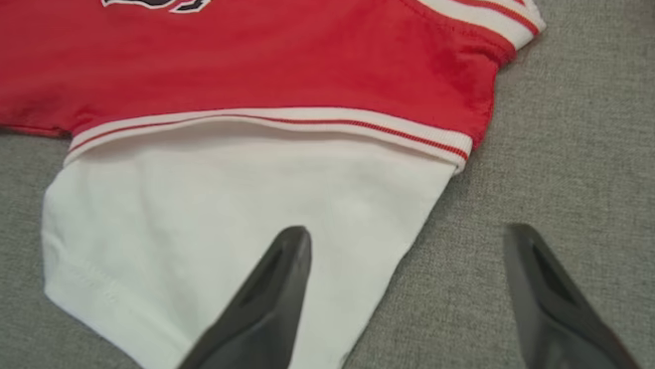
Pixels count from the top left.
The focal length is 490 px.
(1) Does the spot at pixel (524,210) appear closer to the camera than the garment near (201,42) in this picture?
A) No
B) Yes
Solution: B
